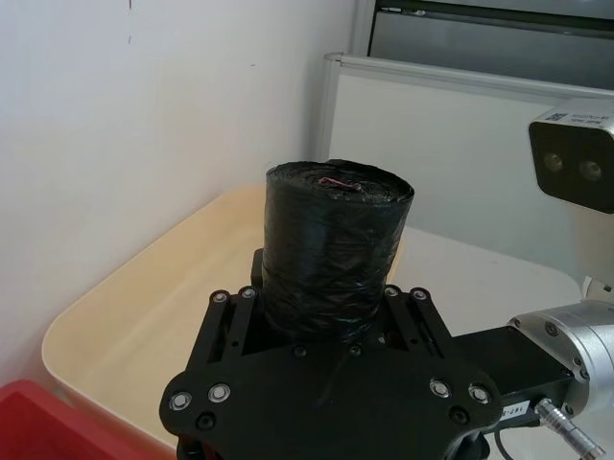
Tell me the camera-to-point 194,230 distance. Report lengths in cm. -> 51.4 cm.
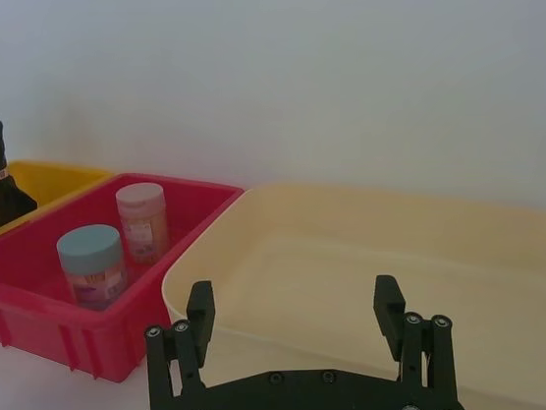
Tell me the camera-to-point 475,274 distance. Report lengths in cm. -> 41.1 cm.
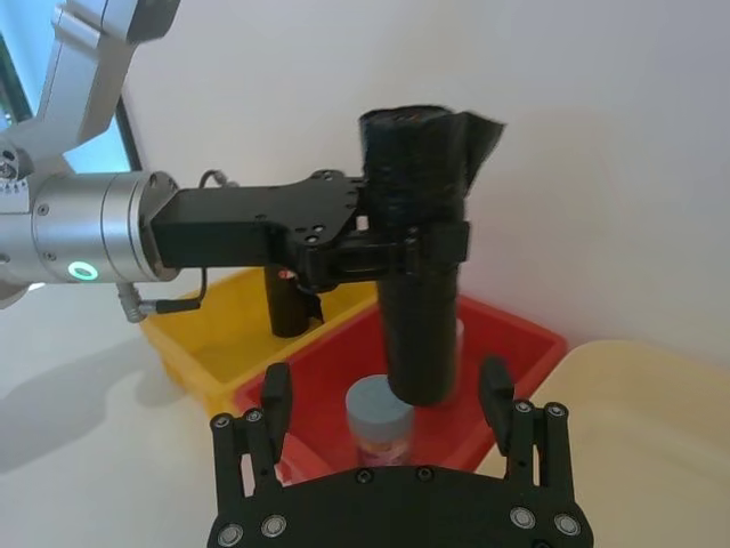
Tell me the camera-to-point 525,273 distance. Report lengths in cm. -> 43.7 cm.
